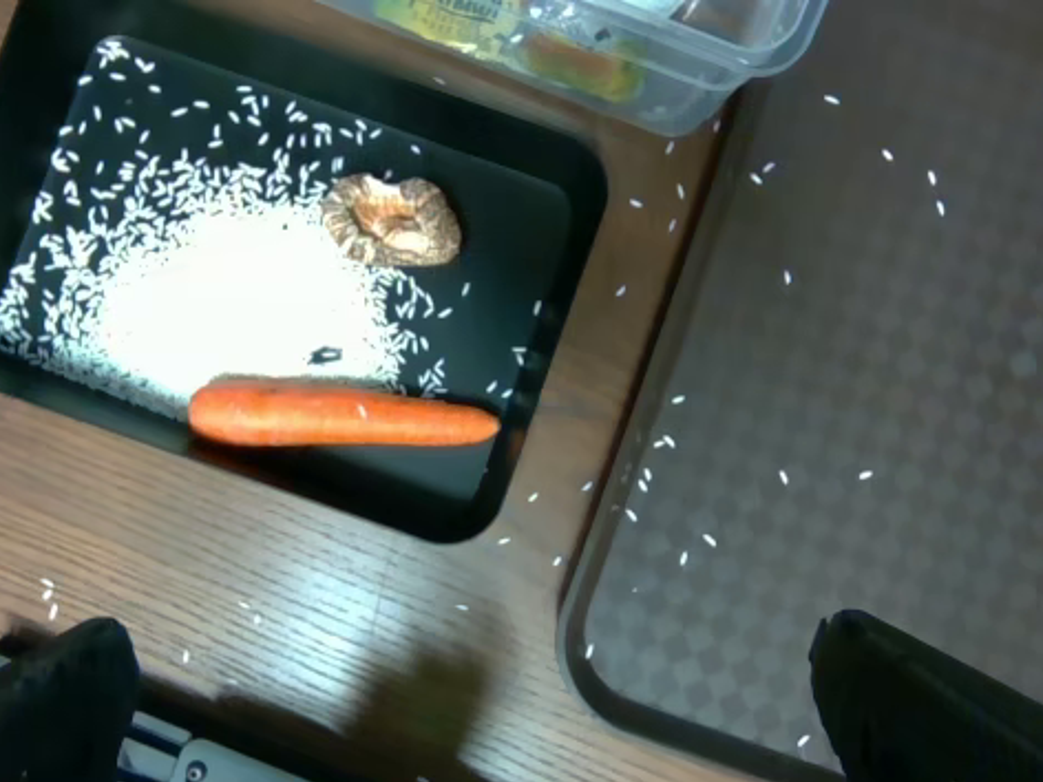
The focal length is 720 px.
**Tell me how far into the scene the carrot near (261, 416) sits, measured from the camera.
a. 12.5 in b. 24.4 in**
a

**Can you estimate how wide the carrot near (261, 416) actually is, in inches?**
1.0 in

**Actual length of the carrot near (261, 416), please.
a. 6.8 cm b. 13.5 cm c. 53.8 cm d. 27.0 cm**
b

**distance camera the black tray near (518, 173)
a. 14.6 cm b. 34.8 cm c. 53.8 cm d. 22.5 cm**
b

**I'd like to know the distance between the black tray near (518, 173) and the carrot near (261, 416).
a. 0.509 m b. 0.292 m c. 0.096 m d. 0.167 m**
d

